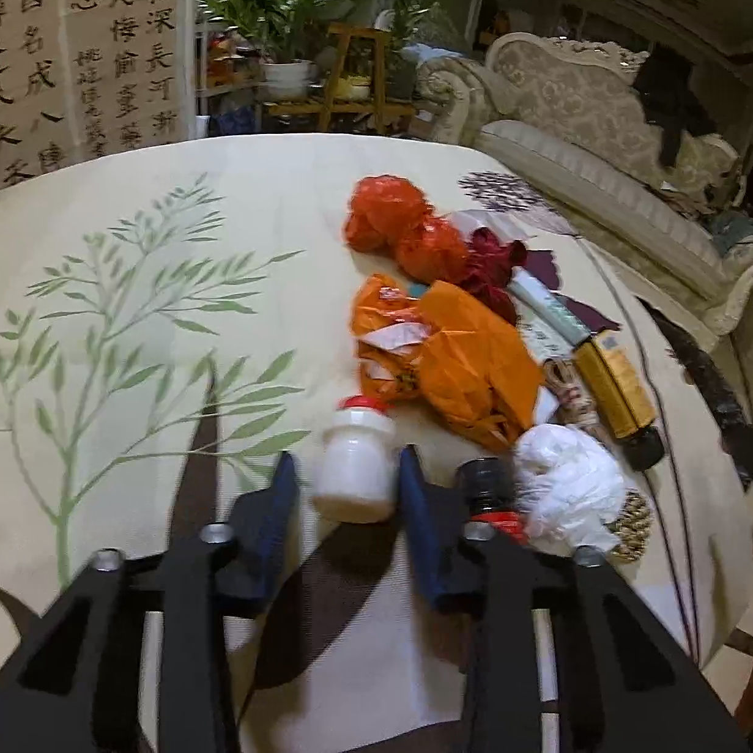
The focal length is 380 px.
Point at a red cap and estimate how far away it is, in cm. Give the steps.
Pixel: (359, 400)
Endpoints: (342, 400), (387, 406)
Size in pixels = √((387 − 342)² + (406 − 400)²) = 45 px
Physical size ≈ 1.6 cm
Depth = focal length × physical size / size in pixels = 380 × 1.6 / 45 = 13.5 cm
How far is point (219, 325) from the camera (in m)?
0.166
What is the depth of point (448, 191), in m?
0.289
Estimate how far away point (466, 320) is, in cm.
11.7
